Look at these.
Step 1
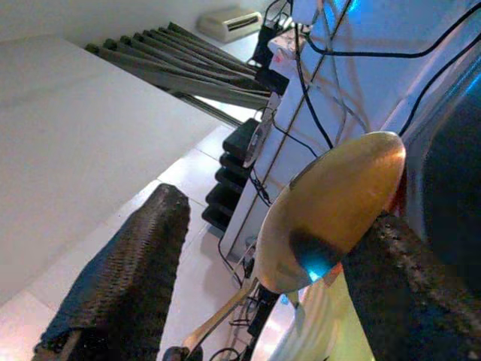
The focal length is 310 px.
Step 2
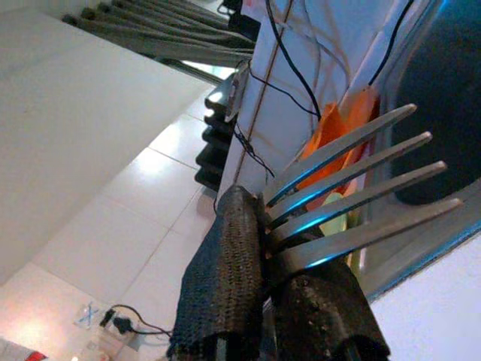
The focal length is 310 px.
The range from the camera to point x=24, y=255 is 33.6 inches.
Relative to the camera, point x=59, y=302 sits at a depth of 31.4 inches.
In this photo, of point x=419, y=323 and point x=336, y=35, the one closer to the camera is point x=419, y=323.
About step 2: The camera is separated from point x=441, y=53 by 15.5 inches.
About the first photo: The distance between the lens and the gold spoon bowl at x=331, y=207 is 3.2 inches.
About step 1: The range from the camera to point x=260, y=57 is 25.1 inches.
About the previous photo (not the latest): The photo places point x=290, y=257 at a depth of 3.5 inches.
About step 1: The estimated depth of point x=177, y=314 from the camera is 33.3 inches.
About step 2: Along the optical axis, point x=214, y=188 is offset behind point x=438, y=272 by 33.3 inches.
